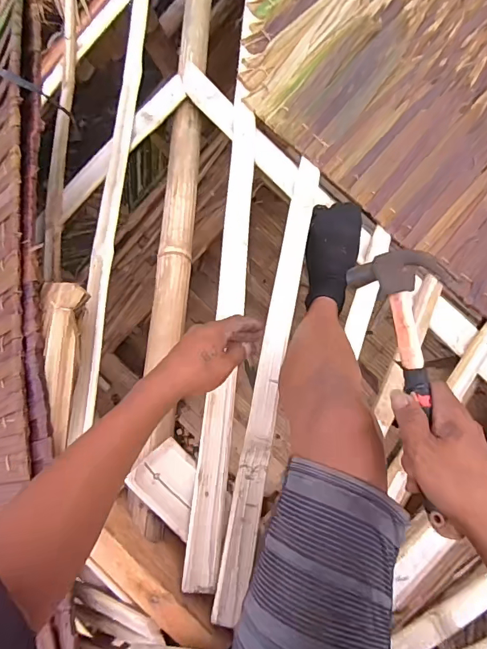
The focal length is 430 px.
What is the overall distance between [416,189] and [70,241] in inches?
36.75

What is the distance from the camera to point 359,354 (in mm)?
696

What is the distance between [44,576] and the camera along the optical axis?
31.3cm

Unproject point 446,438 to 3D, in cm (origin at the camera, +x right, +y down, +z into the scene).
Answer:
(16.2, 9.1, 34.7)

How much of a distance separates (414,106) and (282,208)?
36.0cm

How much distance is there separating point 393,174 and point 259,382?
1.621 feet

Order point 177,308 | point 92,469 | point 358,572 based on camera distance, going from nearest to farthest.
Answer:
point 92,469 → point 358,572 → point 177,308

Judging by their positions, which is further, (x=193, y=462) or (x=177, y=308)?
(x=177, y=308)

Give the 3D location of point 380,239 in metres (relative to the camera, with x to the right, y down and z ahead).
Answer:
(0.253, -0.157, 0.801)

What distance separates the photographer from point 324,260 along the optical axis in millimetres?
774

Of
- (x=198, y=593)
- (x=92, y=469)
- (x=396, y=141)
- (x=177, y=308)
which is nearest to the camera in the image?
(x=92, y=469)

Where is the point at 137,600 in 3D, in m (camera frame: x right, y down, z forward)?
(-0.126, 0.328, 0.516)

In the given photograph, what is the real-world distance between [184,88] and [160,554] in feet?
2.65

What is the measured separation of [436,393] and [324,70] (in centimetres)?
72.5

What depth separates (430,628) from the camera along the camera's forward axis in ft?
1.87

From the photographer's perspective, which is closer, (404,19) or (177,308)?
(177,308)

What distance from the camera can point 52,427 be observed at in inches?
22.99

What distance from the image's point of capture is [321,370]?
1.628 feet

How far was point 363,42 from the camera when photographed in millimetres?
870

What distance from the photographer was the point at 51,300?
0.61 m

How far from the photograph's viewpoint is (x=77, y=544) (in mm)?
346

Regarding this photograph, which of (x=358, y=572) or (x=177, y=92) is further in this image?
(x=177, y=92)

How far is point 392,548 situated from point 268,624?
137 millimetres
